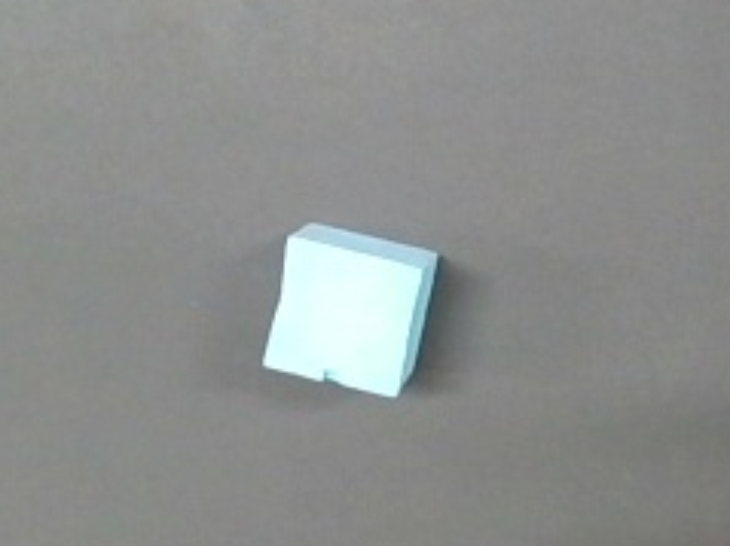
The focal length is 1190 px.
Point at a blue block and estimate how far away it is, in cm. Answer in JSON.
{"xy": [346, 312], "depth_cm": 51.9}
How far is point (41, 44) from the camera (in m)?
0.548
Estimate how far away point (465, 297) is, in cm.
57.5
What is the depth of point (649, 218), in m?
0.565
